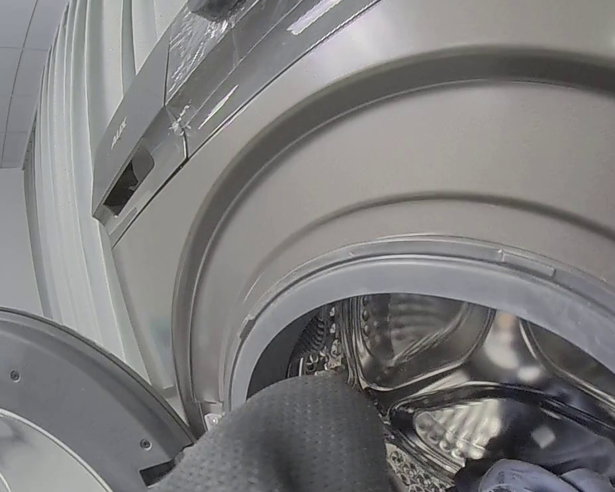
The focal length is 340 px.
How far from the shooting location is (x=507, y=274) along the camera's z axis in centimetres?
11.0

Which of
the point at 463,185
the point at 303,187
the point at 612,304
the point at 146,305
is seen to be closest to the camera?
the point at 612,304

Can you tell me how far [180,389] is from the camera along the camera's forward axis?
11.80 inches

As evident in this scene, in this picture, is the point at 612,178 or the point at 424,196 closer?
the point at 612,178

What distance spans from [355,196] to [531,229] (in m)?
0.078

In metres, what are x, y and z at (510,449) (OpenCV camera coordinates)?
(0.299, 0.298, 0.403)

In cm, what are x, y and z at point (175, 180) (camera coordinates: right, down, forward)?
(-9.4, -4.7, 23.8)

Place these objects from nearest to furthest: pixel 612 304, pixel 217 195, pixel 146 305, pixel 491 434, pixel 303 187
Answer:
1. pixel 612 304
2. pixel 303 187
3. pixel 217 195
4. pixel 146 305
5. pixel 491 434

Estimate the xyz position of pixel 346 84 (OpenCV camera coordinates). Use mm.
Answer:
(16, -69, 141)

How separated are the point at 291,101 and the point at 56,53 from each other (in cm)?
284.1

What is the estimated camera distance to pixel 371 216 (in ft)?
0.508

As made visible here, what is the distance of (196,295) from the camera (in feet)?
0.855

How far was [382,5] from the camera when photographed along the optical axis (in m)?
0.122

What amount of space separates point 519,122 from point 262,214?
0.139m

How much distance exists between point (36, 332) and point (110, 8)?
6.026ft

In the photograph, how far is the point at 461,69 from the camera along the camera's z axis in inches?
4.40

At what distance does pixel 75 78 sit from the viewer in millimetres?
1541

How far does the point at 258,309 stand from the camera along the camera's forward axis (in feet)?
0.668

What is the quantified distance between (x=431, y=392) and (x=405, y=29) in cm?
46.5

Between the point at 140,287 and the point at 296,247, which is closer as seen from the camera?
the point at 296,247

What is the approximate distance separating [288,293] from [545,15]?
167 mm

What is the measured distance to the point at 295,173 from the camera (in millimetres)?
178

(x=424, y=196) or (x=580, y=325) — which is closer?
(x=580, y=325)
